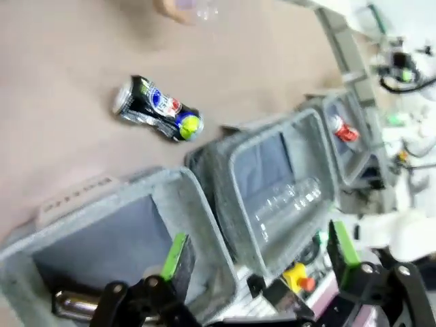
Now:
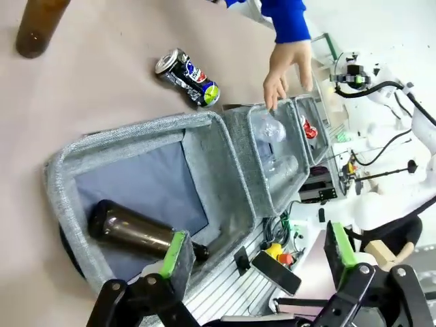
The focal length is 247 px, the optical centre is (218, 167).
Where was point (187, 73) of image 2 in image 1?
[151, 108]
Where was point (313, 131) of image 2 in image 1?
[353, 134]
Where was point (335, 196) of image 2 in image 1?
[383, 188]
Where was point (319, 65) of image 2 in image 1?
[367, 40]
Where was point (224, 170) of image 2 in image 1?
[204, 227]
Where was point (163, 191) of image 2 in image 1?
[130, 254]
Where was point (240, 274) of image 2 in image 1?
[253, 298]
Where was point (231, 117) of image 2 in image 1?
[214, 159]
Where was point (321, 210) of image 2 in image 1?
[357, 227]
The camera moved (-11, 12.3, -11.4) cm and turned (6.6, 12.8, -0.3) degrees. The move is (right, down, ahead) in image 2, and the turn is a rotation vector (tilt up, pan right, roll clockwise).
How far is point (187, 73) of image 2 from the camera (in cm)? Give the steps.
In image 1: (151, 108)
Lens distortion: too large to triangulate
Depth by eye ≈ 42.4 cm
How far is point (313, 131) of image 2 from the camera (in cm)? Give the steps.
In image 1: (353, 134)
Lens distortion: too large to triangulate
Depth by eye ≈ 91.6 cm
